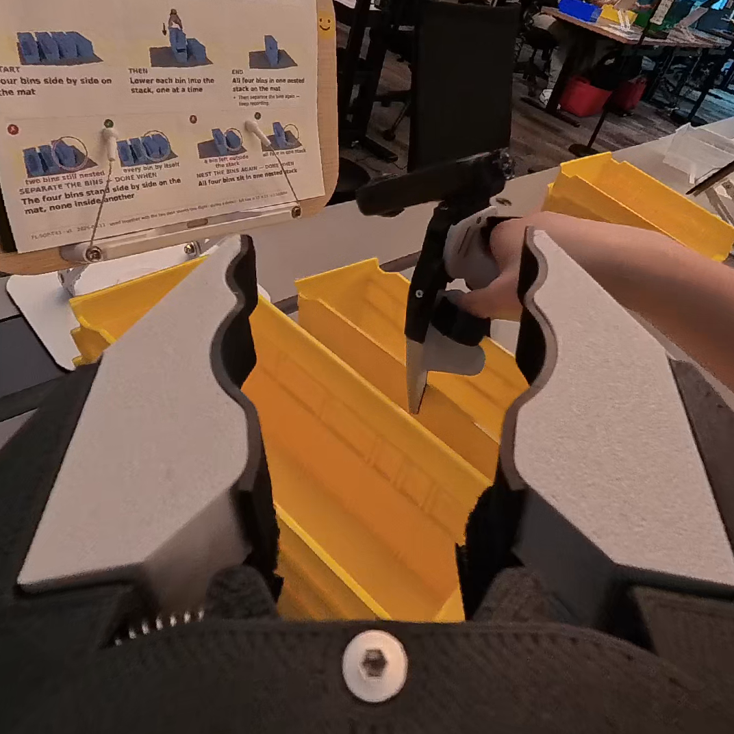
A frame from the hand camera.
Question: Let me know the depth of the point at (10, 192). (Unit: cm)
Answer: 36.8cm

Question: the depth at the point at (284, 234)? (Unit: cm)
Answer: 74.8cm

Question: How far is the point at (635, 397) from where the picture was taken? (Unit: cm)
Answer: 8.3cm

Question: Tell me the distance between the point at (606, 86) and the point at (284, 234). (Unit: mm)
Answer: 4934mm

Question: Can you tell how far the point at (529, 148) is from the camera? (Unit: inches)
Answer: 135.8in

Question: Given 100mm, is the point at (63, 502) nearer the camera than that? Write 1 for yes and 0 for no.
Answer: 1

